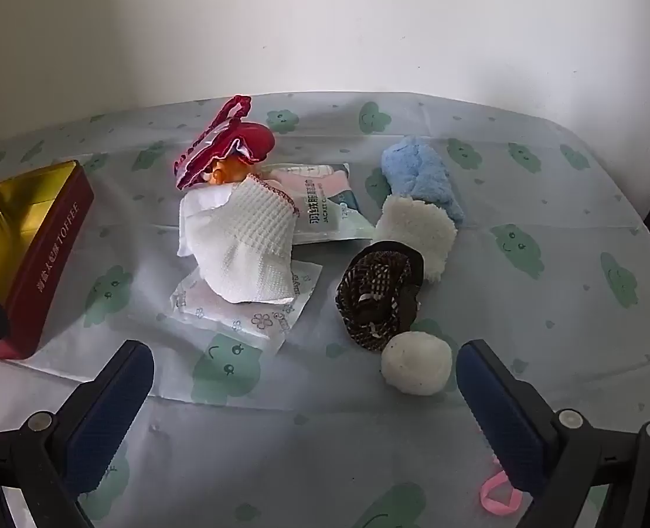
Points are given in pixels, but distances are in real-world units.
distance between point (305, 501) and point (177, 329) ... 151 millimetres
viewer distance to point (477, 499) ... 166 millimetres
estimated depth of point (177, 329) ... 248 millimetres
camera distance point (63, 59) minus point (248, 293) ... 199 millimetres
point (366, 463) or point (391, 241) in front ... point (366, 463)
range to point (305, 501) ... 172 millimetres
